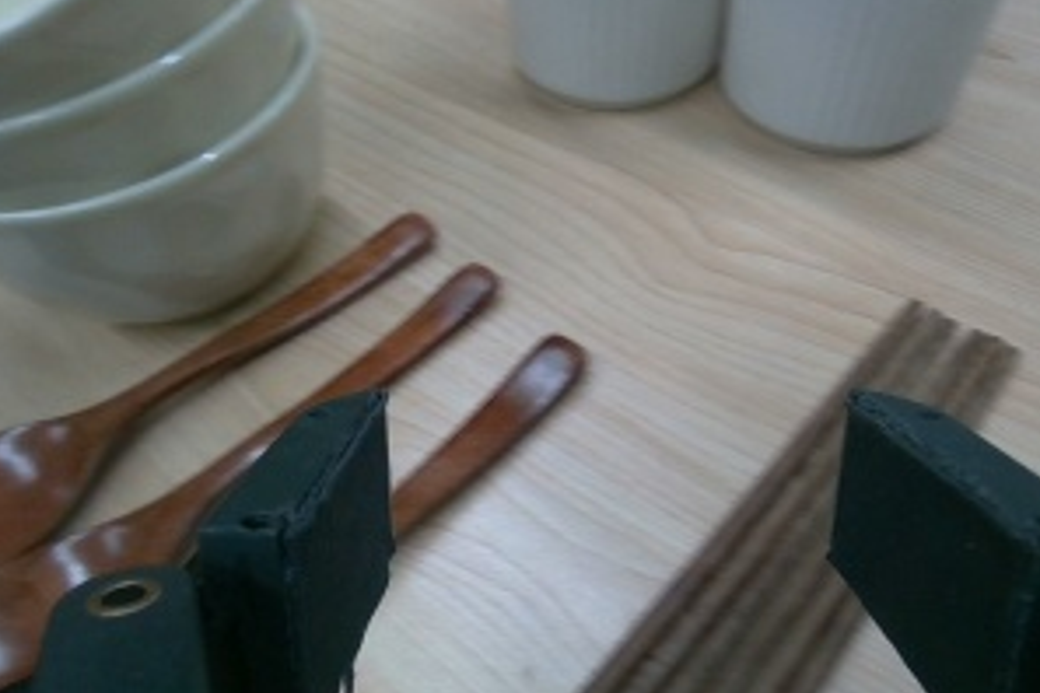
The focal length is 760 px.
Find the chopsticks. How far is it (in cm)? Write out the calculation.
Location: (761, 547)
Opposite edges: (706, 543), (839, 656)
Apparent size = √((839 − 706)² + (656 − 543)²) = 175 px
Real size ≈ 3.7 cm
Depth = focal length × real size / apparent size = 760 × 3.7 / 175 = 16.1 cm
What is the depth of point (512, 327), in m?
0.227
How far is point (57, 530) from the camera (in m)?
0.194
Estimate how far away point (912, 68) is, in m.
0.237
